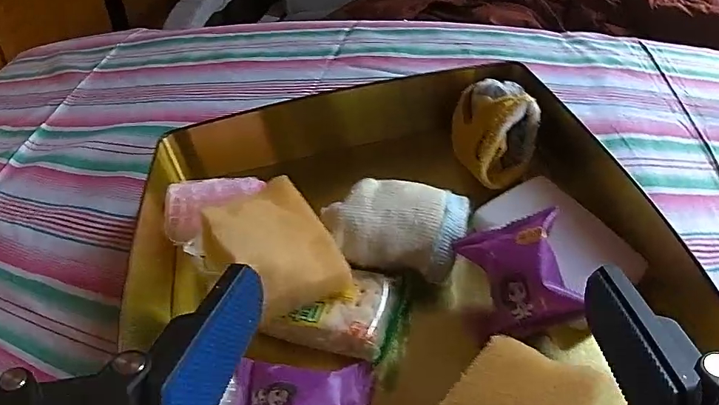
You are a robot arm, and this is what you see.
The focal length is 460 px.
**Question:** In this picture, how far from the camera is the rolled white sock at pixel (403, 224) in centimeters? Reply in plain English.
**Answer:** The rolled white sock at pixel (403, 224) lies at roughly 23.9 centimeters from the camera.

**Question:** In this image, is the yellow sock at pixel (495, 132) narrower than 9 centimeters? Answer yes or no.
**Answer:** yes

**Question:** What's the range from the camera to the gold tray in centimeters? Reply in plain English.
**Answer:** The estimated depth of the gold tray from the camera is 22.8 centimeters.

